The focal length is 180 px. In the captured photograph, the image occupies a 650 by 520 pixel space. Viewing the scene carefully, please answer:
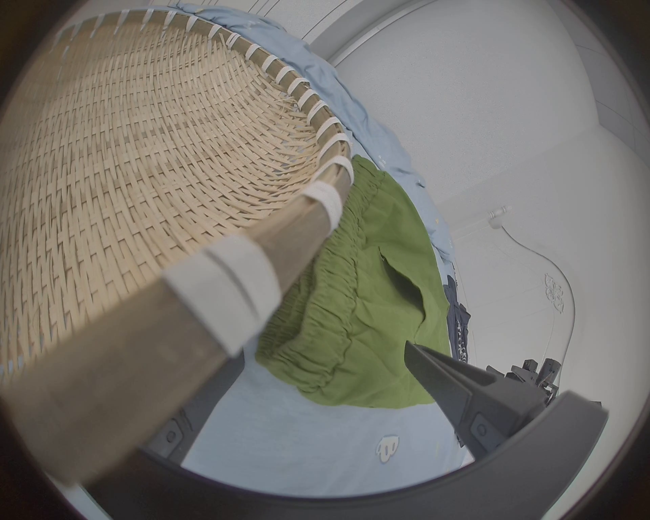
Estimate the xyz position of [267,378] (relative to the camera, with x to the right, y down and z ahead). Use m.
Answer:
(-0.034, 0.069, 0.089)

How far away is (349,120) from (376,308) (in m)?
0.53

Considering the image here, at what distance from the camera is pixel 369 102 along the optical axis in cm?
104.6

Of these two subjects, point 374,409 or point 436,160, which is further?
point 436,160

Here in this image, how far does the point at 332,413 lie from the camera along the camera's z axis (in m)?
0.11

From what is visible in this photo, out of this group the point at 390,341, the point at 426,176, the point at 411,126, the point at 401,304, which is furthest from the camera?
the point at 426,176

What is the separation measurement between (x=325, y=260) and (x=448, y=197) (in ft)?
6.38

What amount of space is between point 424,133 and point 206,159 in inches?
65.22

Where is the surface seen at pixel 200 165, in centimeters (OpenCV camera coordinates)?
(-8.5, -6.6, 9.6)

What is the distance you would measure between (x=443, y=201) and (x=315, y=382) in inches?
77.94

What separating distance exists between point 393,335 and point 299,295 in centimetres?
6.2

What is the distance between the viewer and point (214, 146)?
104mm

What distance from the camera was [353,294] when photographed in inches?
3.92

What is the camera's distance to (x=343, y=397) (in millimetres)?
81

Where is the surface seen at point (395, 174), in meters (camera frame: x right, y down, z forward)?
(0.221, -0.270, 0.497)

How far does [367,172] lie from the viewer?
0.470 feet

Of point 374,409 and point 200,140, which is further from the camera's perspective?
point 374,409

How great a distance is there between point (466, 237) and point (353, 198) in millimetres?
1374

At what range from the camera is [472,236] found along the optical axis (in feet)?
3.37

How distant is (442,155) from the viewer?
1.20m

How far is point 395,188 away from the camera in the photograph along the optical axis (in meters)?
0.16

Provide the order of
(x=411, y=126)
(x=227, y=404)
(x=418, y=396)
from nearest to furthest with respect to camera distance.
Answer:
(x=227, y=404) < (x=418, y=396) < (x=411, y=126)

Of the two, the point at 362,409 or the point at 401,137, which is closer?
the point at 362,409
